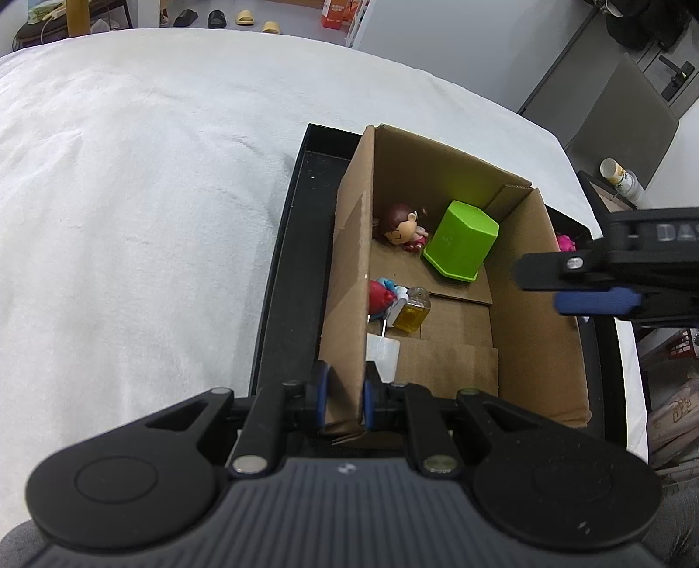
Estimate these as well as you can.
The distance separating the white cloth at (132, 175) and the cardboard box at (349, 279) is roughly 23.7 centimetres.
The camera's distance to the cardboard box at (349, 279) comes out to 15.7 centimetres.
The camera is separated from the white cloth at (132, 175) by 23.8 centimetres.
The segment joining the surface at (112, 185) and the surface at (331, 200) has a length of 20.6 centimetres.
